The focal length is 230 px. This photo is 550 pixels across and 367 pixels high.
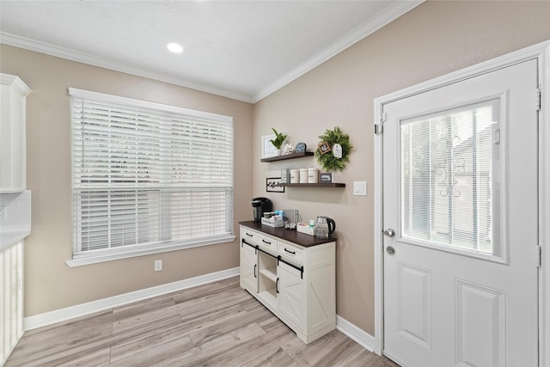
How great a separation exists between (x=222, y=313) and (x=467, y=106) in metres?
2.78

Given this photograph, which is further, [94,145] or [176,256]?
[176,256]

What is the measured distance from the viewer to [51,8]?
5.88 ft

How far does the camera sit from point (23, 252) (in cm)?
216

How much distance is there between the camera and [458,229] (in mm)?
1453

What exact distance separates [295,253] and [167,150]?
2062 mm

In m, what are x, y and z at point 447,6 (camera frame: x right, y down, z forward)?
(1.13, -1.16, 1.50)

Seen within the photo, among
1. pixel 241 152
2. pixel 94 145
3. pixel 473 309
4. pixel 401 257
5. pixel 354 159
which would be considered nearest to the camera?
pixel 473 309

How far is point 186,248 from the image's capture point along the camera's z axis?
10.1 feet

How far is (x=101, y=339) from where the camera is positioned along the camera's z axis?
81.1 inches

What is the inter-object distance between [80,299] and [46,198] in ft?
3.63

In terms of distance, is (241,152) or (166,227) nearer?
(166,227)

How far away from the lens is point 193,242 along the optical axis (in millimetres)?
3107

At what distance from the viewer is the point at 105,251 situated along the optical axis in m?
2.56

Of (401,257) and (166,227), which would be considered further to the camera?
(166,227)

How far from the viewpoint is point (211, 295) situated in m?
2.85

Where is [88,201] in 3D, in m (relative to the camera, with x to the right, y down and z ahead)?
(-2.02, 0.20, 2.49)

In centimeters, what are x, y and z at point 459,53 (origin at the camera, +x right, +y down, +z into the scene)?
(117, -82, 145)

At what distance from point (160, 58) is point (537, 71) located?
3.02 metres

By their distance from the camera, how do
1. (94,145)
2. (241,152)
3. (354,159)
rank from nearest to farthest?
(354,159) < (94,145) < (241,152)

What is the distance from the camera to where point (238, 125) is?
11.5 ft

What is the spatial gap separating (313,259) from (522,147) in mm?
1546

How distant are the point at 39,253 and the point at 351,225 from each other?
303cm
